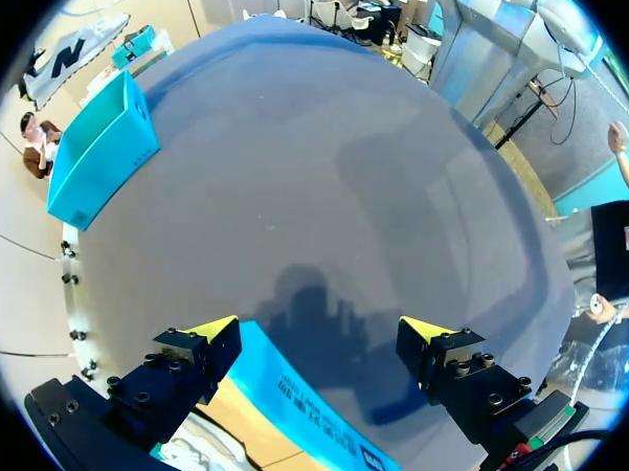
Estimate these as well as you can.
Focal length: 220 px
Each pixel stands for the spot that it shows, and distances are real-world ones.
The distance of point (x=446, y=91) from point (x=315, y=207) is about 80 centimeters.
In the real scene, point (x=408, y=143) and point (x=291, y=364) are separated by 43 centimeters, point to point.
Going straight from point (x=398, y=387) to point (x=320, y=367) covers 12 centimeters.
The camera is separated from point (x=315, y=207) by 33 centimeters.
Point (x=398, y=387) is at a depth of 25 centimeters.
Relative to the camera, point (x=204, y=160) sits at a depth of 36 centimeters.
In camera coordinates, point (x=291, y=364) has a depth of 27 centimeters.
Point (x=320, y=367) sits 27 centimeters from the camera.
